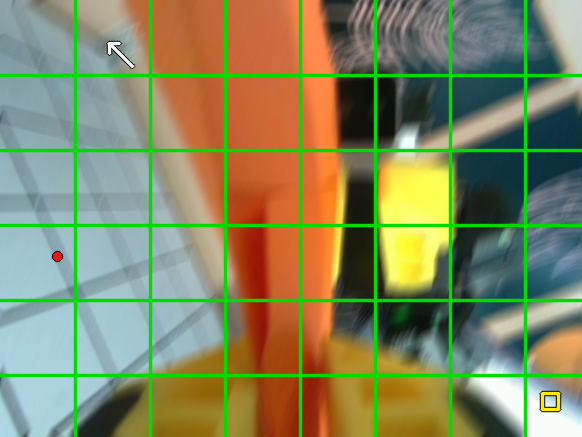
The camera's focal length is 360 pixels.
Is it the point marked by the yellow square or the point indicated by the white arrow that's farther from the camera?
point indicated by the white arrow
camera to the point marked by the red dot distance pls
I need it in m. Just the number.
0.362
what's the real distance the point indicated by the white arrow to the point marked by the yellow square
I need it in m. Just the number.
0.837
